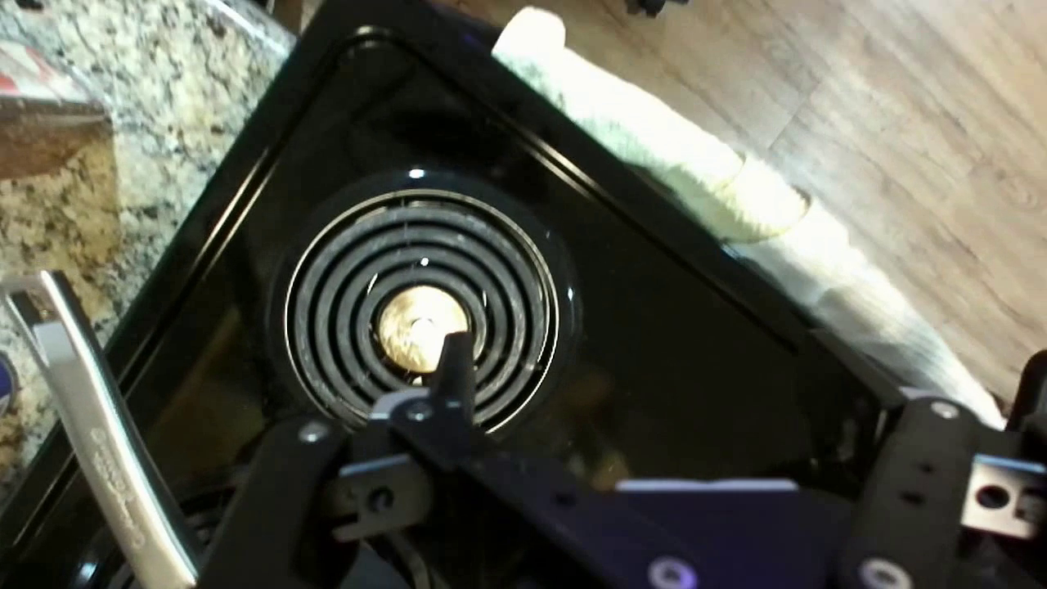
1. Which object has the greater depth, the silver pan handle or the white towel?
The white towel.
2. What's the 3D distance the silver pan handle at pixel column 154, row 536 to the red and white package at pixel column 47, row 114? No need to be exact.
0.22 meters.
